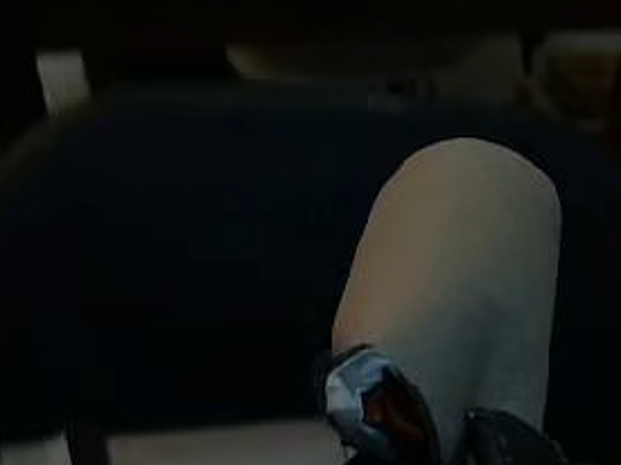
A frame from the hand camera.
Taking depth into account, what's the distance between the surface at 491,240 and the surface at 423,430 in centimeters? Format: JSON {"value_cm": 4.4}
Which lies at the greater depth: the surface at 439,147 or the surface at 493,360? Format: JSON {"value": "surface at 439,147"}
distance from camera to the surface at 369,321 in centimeters? Format: JSON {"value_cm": 10.4}
What's the distance to the surface at 491,240 from the camera position in centimeters? Format: JSON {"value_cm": 12.9}
How much extra depth does the surface at 1,199 have over the surface at 423,430 in centimeters? Format: JSON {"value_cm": 42.4}
Camera-to-surface at 421,391 range in centimeters? Format: JSON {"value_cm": 9.4}
